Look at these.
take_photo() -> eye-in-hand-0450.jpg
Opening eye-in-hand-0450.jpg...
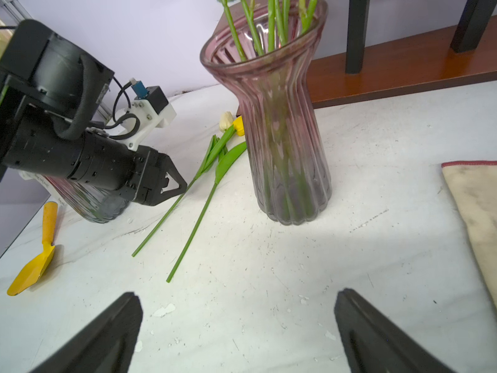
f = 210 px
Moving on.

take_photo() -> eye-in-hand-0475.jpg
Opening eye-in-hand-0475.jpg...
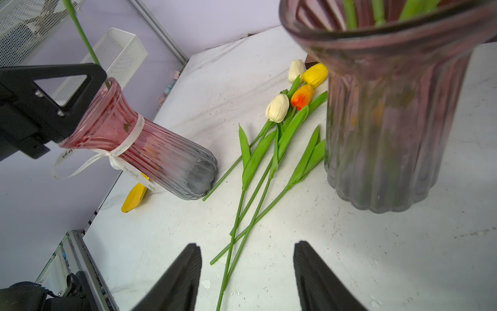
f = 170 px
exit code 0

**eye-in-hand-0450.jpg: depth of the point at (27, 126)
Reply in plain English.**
The camera depth at the point at (27, 126) is 168mm.

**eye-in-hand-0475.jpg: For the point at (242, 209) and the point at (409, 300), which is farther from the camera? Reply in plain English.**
Of the two, the point at (242, 209) and the point at (409, 300), the farther is the point at (242, 209).

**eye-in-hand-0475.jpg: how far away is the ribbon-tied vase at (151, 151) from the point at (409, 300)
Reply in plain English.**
From the point at (409, 300) to the ribbon-tied vase at (151, 151) it is 339mm.

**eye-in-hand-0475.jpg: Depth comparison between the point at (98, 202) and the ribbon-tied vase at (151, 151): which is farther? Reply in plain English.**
Checking the point at (98, 202) against the ribbon-tied vase at (151, 151), the farther from the camera turns out to be the point at (98, 202).

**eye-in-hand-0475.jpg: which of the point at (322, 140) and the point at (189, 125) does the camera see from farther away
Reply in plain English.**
Ranking the point at (322, 140) and the point at (189, 125) by depth, the farther comes out as the point at (189, 125).

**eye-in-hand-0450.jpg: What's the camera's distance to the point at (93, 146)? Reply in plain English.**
Seen from the camera, the point at (93, 146) lies at a depth of 217mm.

